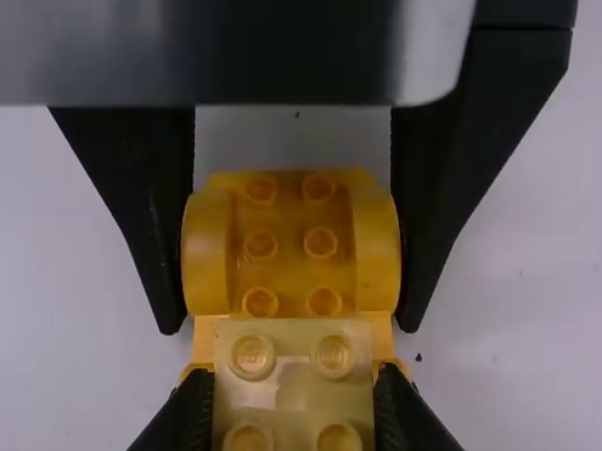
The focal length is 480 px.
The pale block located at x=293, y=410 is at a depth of 4 in.
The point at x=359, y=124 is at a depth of 7 in.
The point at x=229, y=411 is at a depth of 4 in.
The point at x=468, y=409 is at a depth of 5 in.
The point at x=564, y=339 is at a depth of 6 in.
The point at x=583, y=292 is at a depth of 6 in.
